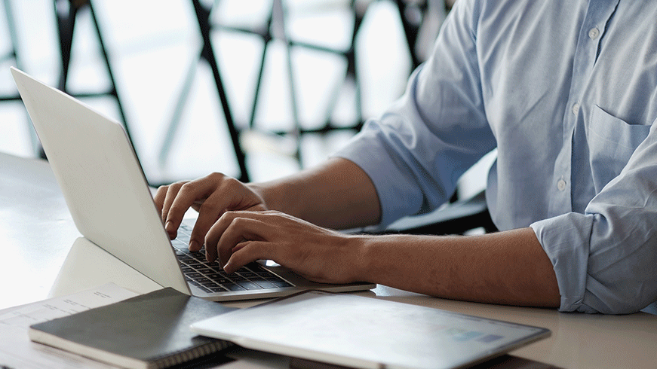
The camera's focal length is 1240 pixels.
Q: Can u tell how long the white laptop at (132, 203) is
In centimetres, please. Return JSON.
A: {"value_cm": 39.1}
